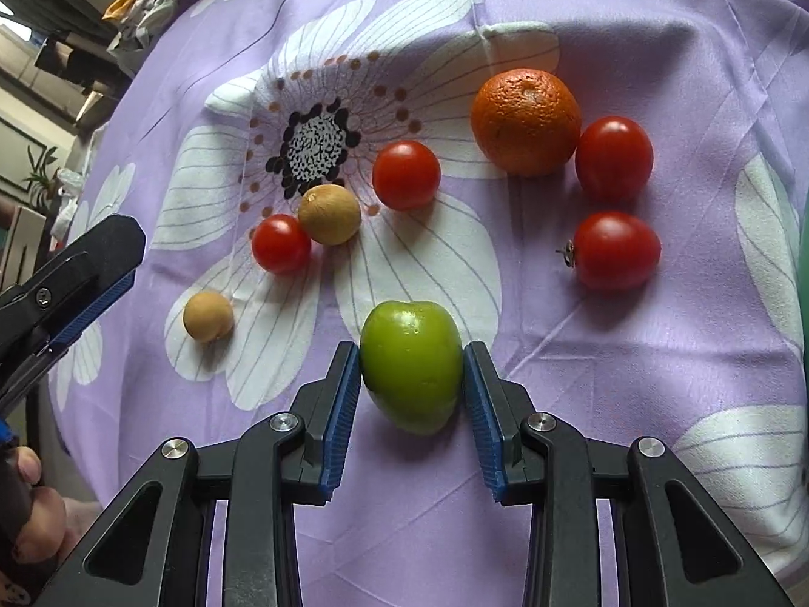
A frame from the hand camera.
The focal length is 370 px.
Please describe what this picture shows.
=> A black gripper with blue pads holds a green fruit above a purple floral cloth on which an orange, several red tomatoes and two tan round fruits are lying.
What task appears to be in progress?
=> Picking up a fruit with a gripper
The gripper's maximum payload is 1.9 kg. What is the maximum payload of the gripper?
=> 1.9 kg
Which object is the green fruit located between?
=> The green fruit is between the two jaws of the gripper.
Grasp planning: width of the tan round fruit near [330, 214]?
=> 2.8 cm
